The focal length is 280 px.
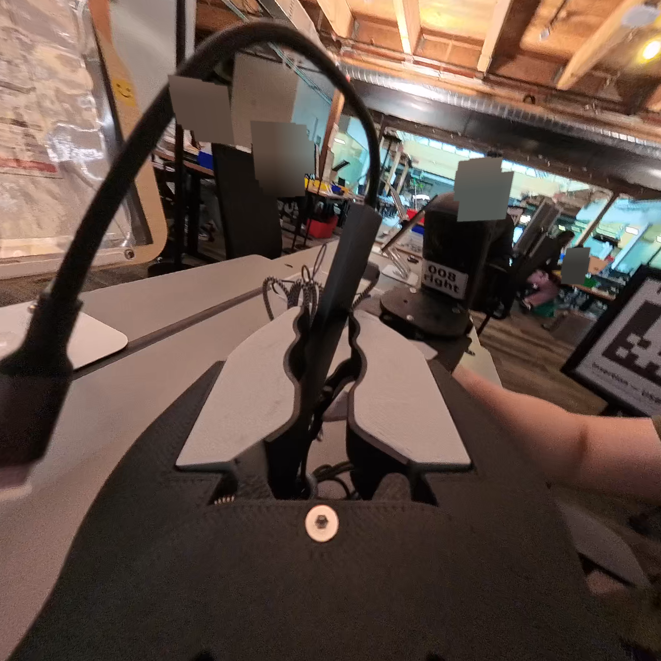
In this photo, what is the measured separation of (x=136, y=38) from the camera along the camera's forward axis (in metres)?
3.688

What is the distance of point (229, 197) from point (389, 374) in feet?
3.341

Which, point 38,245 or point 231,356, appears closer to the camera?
point 231,356

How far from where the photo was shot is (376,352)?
9.8 centimetres

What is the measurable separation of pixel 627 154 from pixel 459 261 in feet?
22.200

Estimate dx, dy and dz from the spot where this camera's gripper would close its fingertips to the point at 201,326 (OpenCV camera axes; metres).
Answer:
(-0.222, 0.002, 0.332)

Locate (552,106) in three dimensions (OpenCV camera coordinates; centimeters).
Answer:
(343.9, -346.0, 429.1)

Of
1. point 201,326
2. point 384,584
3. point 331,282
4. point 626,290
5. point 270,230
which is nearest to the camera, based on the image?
point 384,584

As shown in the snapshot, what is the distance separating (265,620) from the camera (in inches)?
1.56

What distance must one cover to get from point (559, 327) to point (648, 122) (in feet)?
10.851

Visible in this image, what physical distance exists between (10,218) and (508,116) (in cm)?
641.3

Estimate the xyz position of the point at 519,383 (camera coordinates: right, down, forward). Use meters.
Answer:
(1.527, 0.429, 2.239)

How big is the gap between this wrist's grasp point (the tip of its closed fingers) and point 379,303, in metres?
0.105

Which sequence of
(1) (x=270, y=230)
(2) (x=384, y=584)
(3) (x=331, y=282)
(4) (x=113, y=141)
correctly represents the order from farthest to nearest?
(1) (x=270, y=230) → (4) (x=113, y=141) → (3) (x=331, y=282) → (2) (x=384, y=584)

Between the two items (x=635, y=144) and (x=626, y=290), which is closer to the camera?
(x=626, y=290)

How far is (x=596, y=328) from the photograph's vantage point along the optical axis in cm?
69.0

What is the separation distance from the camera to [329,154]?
11.248ft

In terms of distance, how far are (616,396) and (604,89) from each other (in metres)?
5.938

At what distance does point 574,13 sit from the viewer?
10.966ft

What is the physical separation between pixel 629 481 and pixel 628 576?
0.961 ft

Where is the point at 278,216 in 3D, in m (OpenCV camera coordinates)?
(-0.241, -0.526, 1.281)

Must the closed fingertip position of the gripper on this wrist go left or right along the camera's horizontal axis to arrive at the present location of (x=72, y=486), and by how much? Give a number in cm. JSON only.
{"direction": "left", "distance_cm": 21.6}

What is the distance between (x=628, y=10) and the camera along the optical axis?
2583mm

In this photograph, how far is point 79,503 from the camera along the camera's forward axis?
0.732 feet

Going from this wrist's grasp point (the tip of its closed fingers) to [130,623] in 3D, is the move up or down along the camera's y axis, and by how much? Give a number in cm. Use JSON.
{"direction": "down", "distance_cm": 5.1}

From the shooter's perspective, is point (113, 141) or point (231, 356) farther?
point (113, 141)

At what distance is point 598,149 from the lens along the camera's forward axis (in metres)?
4.475
